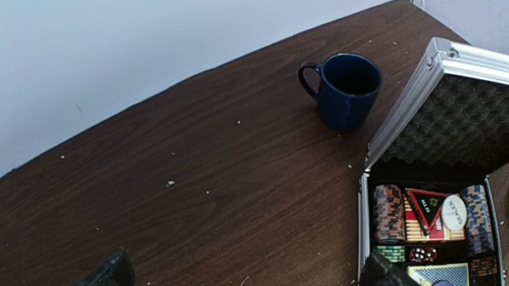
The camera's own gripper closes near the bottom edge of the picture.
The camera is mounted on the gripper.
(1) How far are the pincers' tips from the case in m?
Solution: Around 0.285 m to the case.
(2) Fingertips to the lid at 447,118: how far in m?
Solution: Something like 0.250 m.
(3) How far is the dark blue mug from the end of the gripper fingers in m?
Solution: The fingertips are 0.385 m from the dark blue mug.
